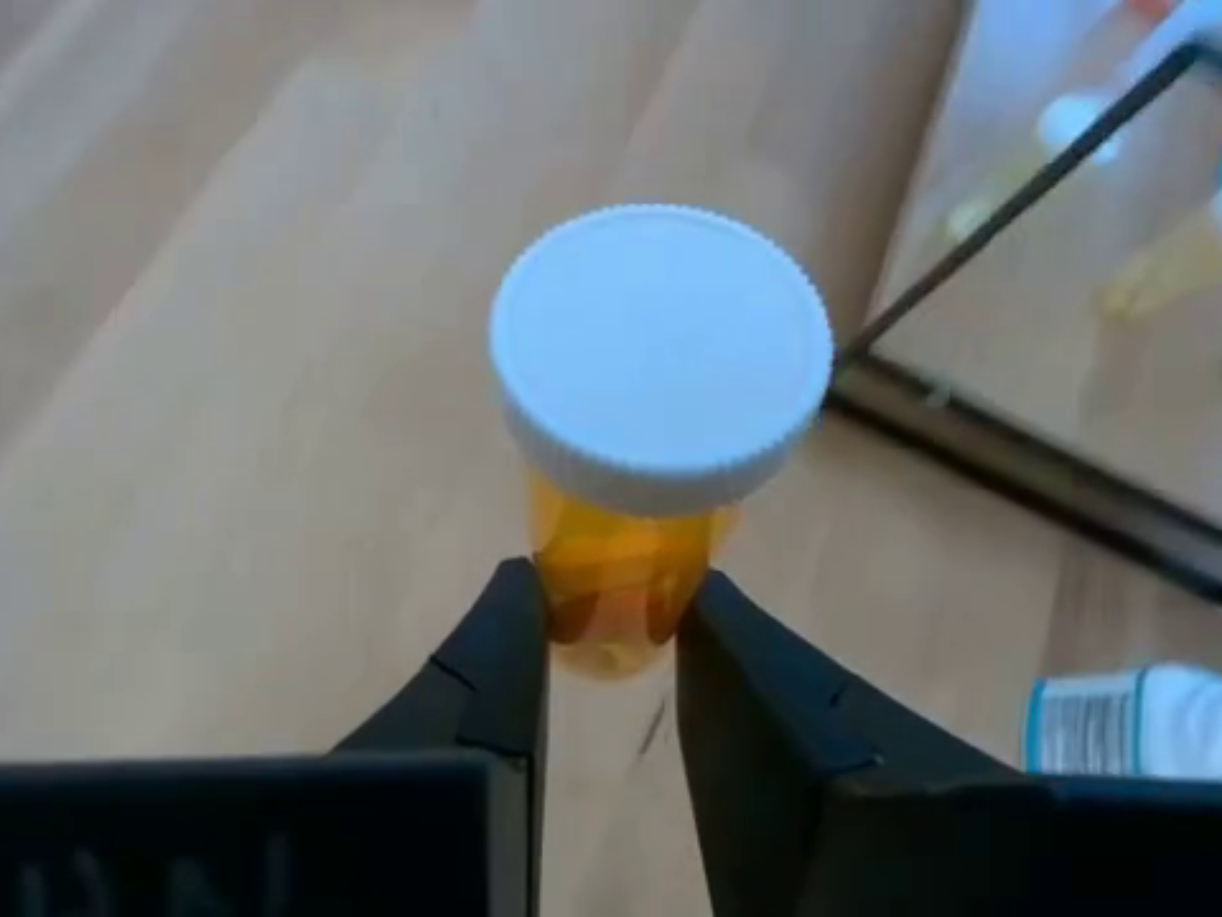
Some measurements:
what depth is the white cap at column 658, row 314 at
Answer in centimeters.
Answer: About 7.2 cm
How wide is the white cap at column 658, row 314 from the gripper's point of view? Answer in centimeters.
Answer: About 2.9 cm
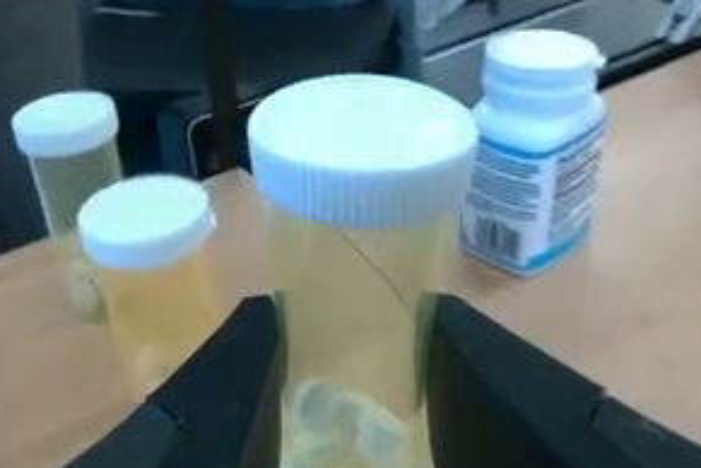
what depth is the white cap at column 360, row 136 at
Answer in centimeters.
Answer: About 8.6 cm
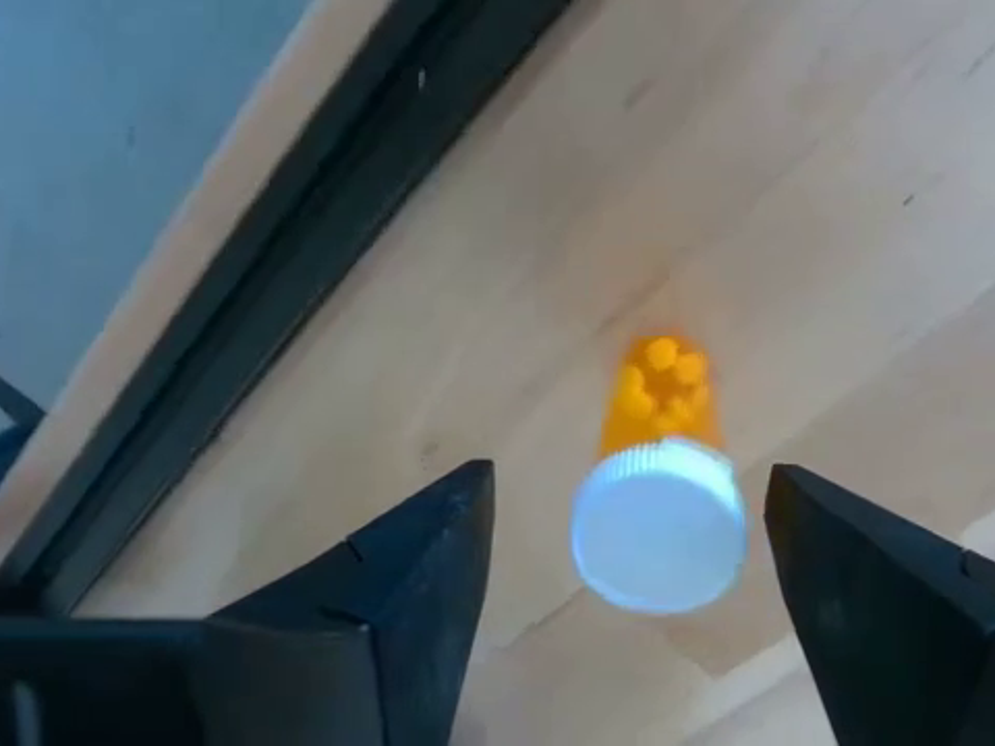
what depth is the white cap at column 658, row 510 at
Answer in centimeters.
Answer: About 9.9 cm
